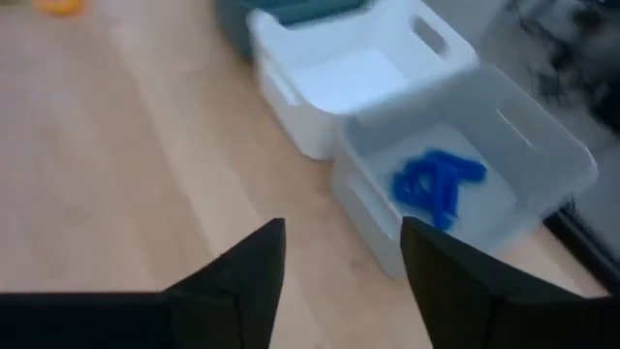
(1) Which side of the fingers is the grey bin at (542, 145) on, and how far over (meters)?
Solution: Right: 0.204m.
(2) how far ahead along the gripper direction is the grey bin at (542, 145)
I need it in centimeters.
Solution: Approximately 18.5cm.
